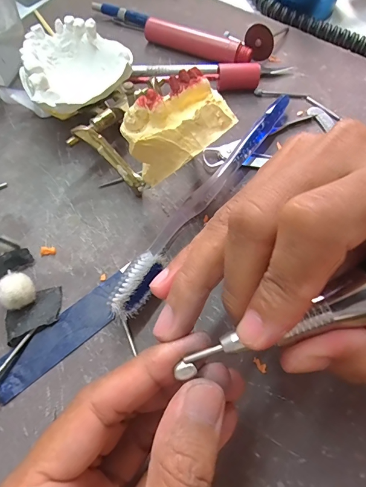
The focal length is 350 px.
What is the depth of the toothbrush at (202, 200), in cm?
21.3
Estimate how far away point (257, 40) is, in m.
0.268
